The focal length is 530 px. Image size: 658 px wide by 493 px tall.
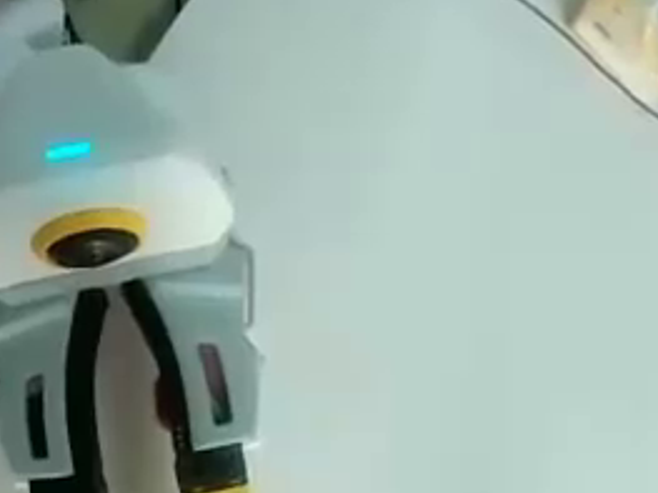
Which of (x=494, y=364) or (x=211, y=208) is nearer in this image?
(x=211, y=208)

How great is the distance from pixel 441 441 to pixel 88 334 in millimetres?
182

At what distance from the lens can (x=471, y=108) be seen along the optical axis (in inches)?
13.13

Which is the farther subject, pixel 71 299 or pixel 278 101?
pixel 278 101

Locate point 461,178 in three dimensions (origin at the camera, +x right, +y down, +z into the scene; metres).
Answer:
(0.079, -0.042, 0.309)

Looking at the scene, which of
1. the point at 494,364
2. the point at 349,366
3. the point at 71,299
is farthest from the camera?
the point at 494,364

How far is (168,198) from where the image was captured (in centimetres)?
11.1

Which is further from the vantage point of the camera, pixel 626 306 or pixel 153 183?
pixel 626 306

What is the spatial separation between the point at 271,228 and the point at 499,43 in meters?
0.25

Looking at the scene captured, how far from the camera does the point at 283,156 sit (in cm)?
27.2

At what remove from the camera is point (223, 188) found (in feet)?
0.40

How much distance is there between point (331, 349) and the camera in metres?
0.25

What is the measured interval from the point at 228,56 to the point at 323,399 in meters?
0.19

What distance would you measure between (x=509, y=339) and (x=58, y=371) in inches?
9.27

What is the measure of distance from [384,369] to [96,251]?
0.567 feet

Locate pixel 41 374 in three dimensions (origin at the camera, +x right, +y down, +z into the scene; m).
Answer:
(-0.086, 0.036, 0.140)

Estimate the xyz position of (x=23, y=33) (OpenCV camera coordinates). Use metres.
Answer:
(-0.068, -0.057, 0.108)

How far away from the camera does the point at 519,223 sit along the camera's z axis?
1.036ft

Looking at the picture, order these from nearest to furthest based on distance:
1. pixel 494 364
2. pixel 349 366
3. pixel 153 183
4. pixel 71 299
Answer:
pixel 153 183, pixel 71 299, pixel 349 366, pixel 494 364

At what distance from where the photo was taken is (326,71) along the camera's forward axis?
302 mm

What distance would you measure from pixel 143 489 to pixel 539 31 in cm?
44.3

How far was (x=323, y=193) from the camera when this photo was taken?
27.3 cm

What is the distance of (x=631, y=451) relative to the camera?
0.30 m
